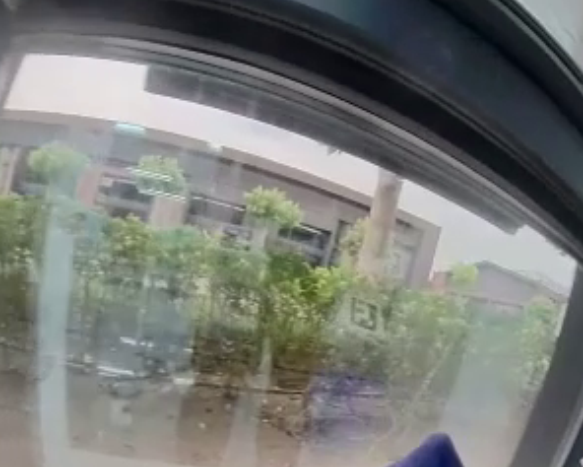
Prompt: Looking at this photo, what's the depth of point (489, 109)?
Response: 19.7 cm

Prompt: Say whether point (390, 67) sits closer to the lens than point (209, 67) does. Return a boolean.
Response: true

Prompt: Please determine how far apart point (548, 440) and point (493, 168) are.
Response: 55.0 cm

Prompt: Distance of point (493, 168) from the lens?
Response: 26.0 cm

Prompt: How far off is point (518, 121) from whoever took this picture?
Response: 20.5 cm

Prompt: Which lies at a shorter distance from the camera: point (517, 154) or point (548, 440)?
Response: point (517, 154)

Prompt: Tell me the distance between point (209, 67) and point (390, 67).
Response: 14.0 cm

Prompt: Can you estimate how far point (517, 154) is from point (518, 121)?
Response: 7.0 cm

